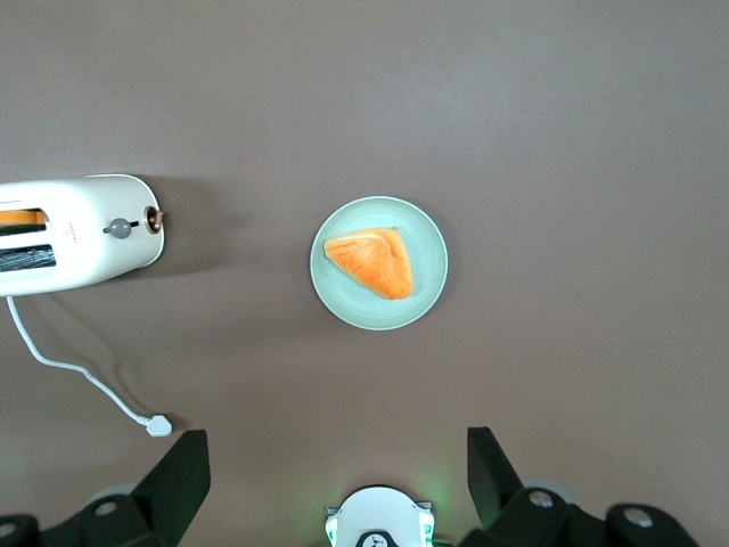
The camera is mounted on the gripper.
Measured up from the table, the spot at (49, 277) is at 161 millimeters.
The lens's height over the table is 647 millimeters.
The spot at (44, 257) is 152 millimeters above the table.
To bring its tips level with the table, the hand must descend 509 millimeters.
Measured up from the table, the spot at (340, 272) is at 15 millimeters.
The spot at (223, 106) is 0 millimeters above the table.
